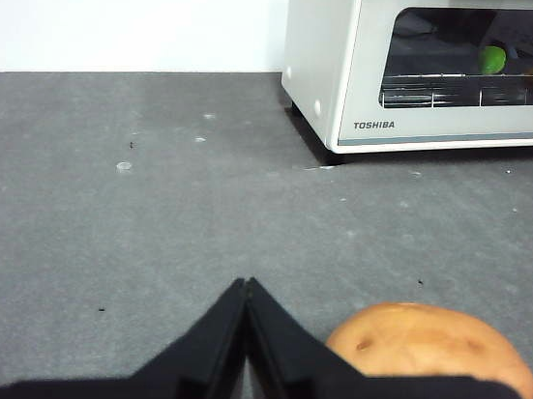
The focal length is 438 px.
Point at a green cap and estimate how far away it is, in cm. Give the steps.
Pixel: (492, 60)
Opposite edges: (493, 46), (493, 73)
Size in the image = 73 - 46 = 27 px
Physical size ~ 2.5 cm
Depth = focal length * physical size / size in the image = 438 * 2.5 / 27 = 40.6 cm
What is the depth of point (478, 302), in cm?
29.3
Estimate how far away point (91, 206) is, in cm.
36.8
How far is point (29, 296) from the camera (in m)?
0.280
